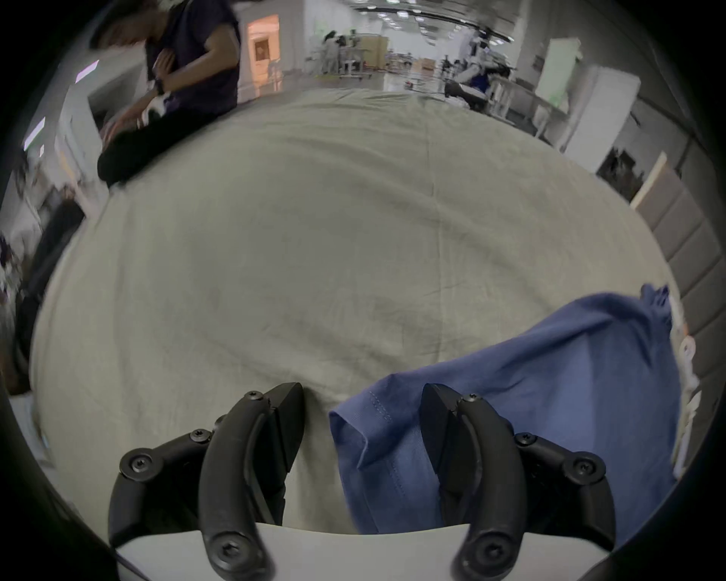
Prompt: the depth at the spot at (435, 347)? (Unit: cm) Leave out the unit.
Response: 11.6

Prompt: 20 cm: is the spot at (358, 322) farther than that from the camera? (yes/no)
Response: no

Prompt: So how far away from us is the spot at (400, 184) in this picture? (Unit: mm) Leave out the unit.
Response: 185

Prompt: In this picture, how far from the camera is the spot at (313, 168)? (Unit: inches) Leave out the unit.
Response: 7.6

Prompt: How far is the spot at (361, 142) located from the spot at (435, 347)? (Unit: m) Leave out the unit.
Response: 0.251

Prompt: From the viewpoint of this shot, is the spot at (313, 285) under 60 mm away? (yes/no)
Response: no

